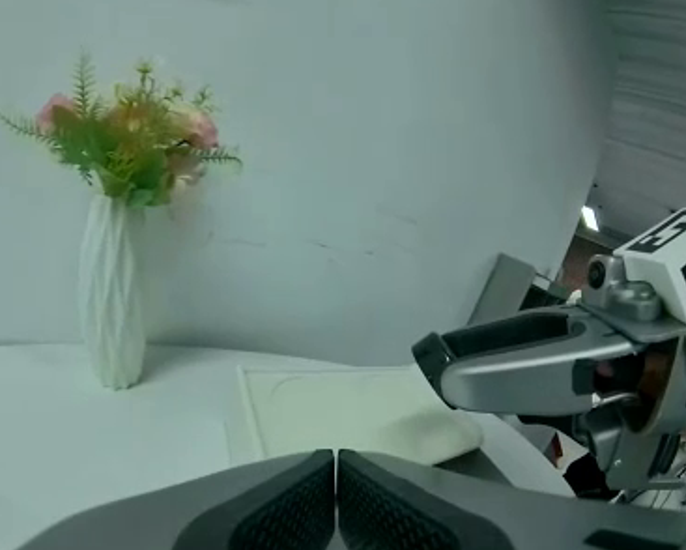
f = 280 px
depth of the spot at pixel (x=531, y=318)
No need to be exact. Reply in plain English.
Roughly 18cm from the viewpoint.
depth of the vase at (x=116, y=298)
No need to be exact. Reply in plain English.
Roughly 22cm from the viewpoint.
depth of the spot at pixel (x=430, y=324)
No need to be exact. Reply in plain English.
Roughly 78cm from the viewpoint.
